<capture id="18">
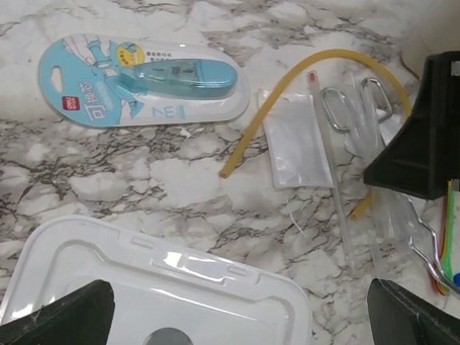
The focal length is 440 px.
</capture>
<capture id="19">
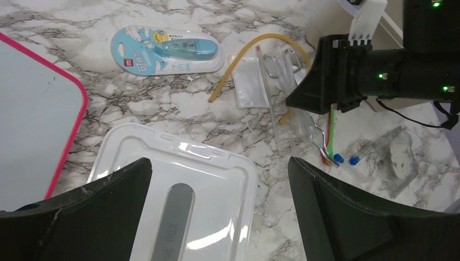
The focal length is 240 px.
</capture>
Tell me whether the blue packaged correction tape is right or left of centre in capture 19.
Left
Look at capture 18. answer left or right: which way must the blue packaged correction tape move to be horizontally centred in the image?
Right
